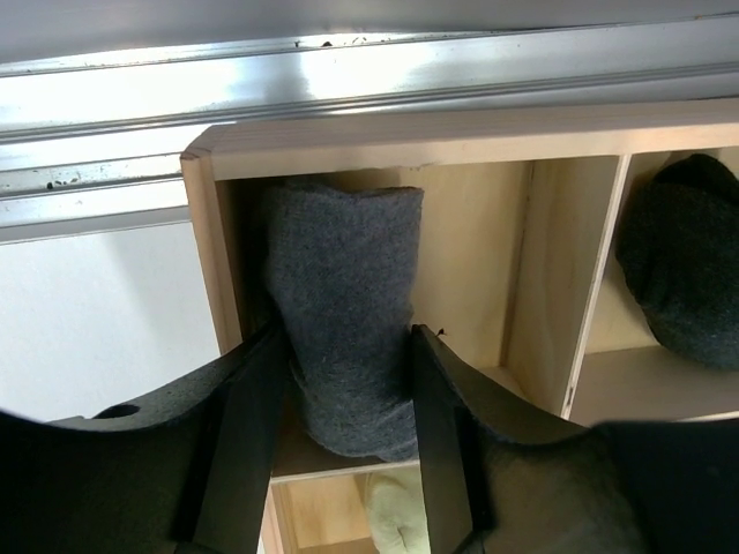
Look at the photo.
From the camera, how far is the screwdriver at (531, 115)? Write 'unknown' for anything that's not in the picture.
unknown
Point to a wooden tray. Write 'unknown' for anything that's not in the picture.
(462, 122)
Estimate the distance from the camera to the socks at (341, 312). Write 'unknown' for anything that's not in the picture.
12.5 cm
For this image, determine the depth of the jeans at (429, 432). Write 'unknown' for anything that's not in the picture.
unknown
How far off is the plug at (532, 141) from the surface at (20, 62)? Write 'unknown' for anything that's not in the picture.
unknown
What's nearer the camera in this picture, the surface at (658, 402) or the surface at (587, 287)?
the surface at (587, 287)
